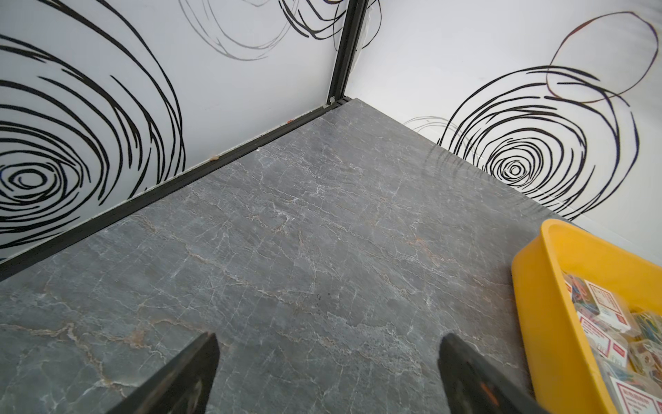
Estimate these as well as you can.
The estimated depth of the yellow storage box @ (537, 287) from the camera is two hundred forty-nine millimetres.
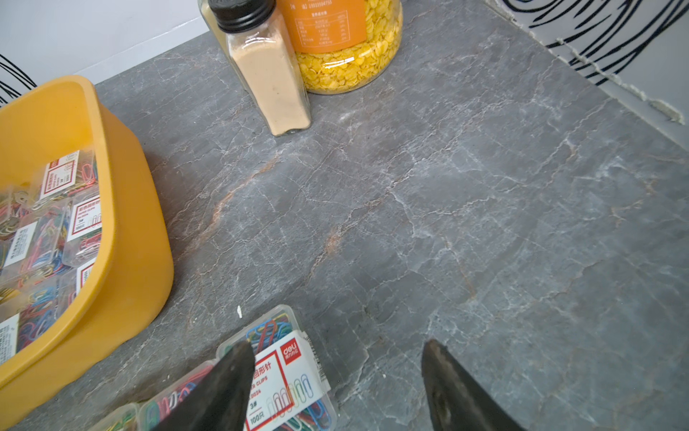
The estimated depth of the point at (206, 301) from the camera is one hundred ninety millimetres.
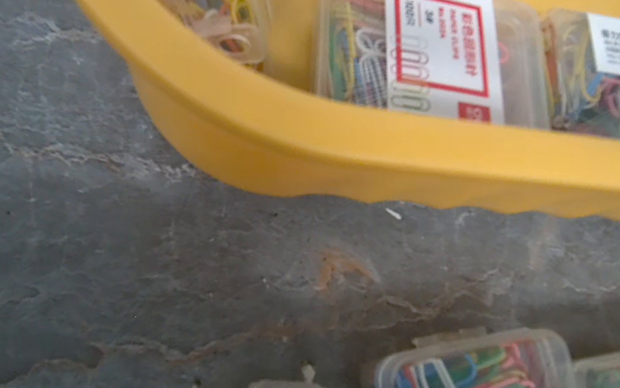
The estimated depth of the point at (119, 302) from the camera is one hundred sixteen millimetres.
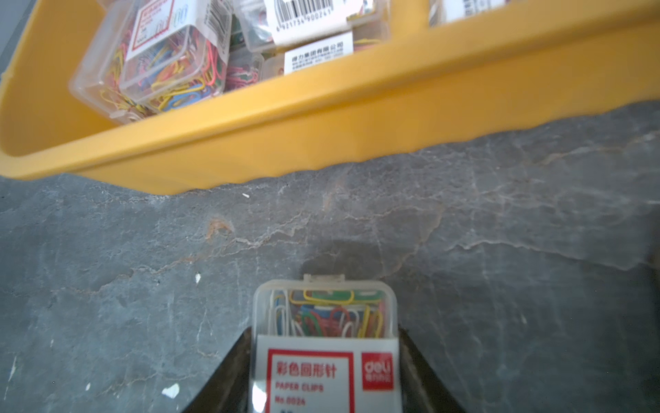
The estimated depth of the table @ (143, 286) from the camera is one hundred forty-seven millimetres.
